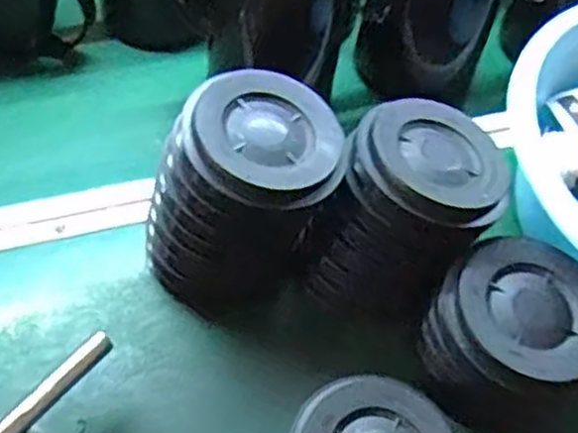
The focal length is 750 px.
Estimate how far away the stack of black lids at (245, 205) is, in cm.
59.6
